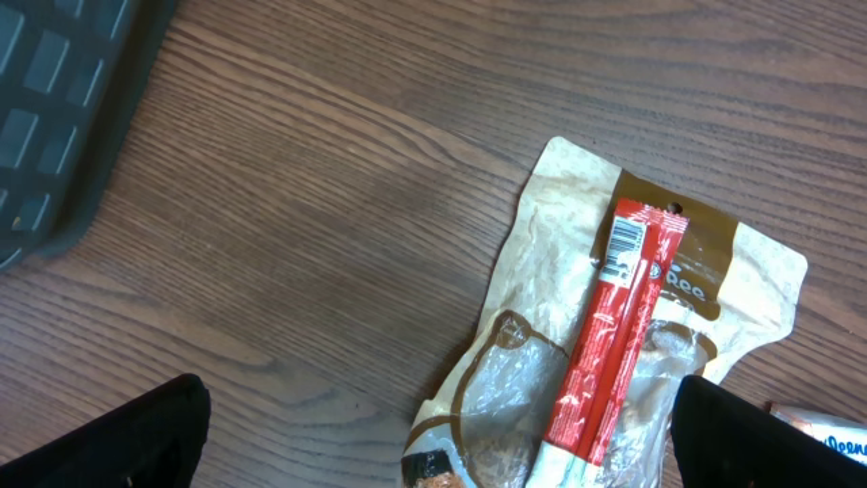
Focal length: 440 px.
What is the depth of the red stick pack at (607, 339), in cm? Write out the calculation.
Real span ≈ 12.5 cm
Edge pixels: (568, 450), (654, 207)
Span in pixels = sqrt((654 - 568)^2 + (450 - 207)^2) = 258 px
Depth = focal length * real span / span in pixels = 440 * 12.5 / 258 = 21.3 cm
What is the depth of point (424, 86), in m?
0.26
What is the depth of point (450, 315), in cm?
25.6
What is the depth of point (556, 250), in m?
0.23
